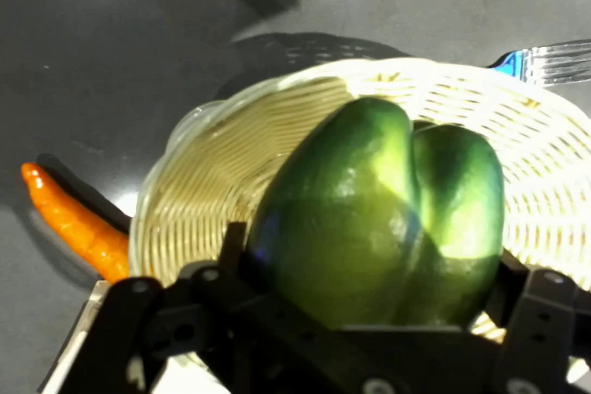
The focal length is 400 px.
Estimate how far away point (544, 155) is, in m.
0.19
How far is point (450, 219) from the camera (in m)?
0.12
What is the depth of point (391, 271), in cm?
11.4
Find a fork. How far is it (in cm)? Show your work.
Pixel: (569, 63)
Opposite edges: (555, 44), (560, 83)
Size in the image = √((560 − 555)² + (83 − 44)²) = 39 px
Physical size ≈ 2.6 cm
Depth = focal length × physical size ÷ size in the image = 400 × 2.6 ÷ 39 = 26.7 cm
